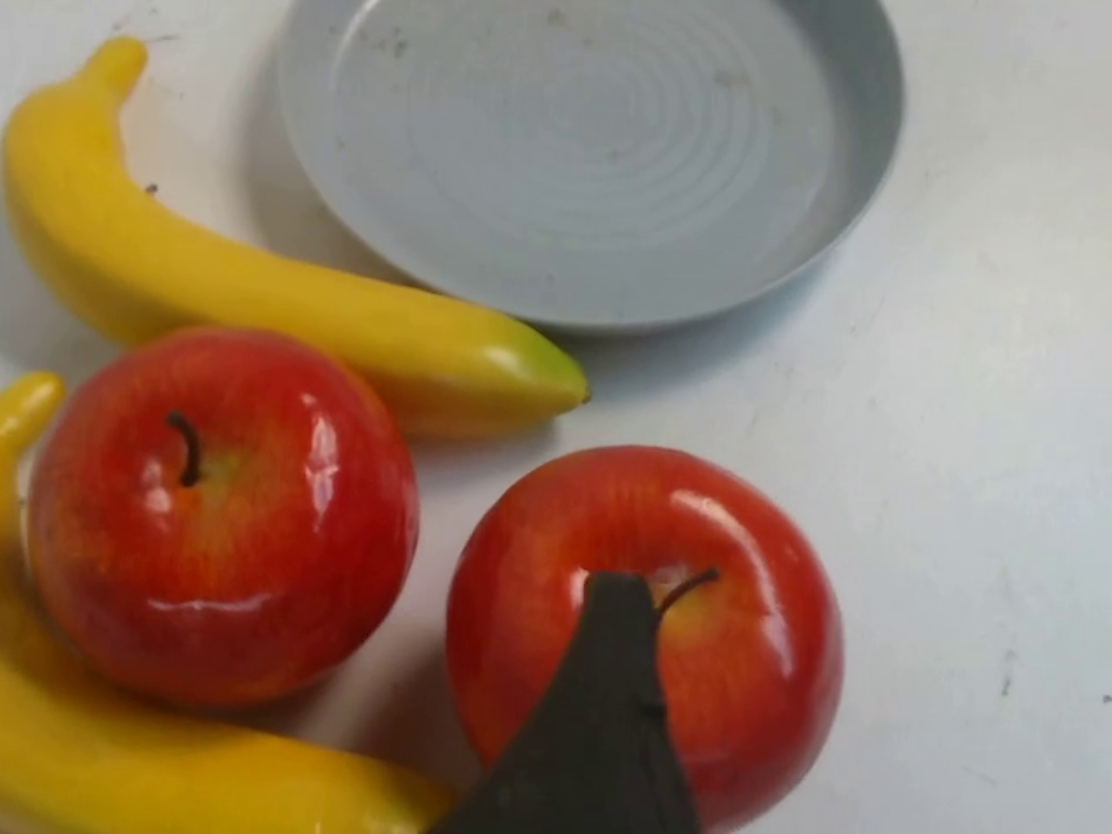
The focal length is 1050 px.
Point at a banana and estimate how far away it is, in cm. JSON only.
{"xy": [457, 369], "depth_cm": 26.4}
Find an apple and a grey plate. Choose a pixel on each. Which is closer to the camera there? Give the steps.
Apple: at (221, 496), depth: about 20.5 cm
Grey plate: at (603, 165), depth: about 32.9 cm
Compare the depths: 20.5 < 32.9
Answer: apple
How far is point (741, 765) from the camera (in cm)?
19.1
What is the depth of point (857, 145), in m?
0.324
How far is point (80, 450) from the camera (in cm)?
20.4
